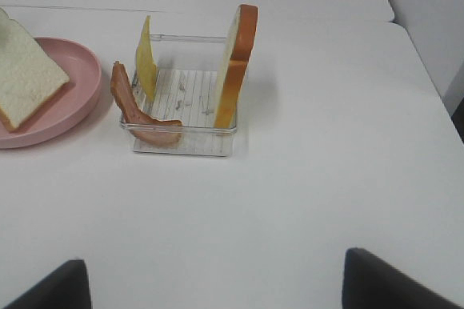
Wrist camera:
For this image, determine the depth of the yellow cheese slice @ (145, 66). In cm, please. Reply in plain English.
=> From the viewpoint of this photo, the yellow cheese slice @ (145, 66) is 52 centimeters away.
Checking alignment with the yellow cheese slice @ (145, 66): does the arm go left or right? Reply in plain English.
=> To bring the tool in line with the yellow cheese slice @ (145, 66), nudge it left.
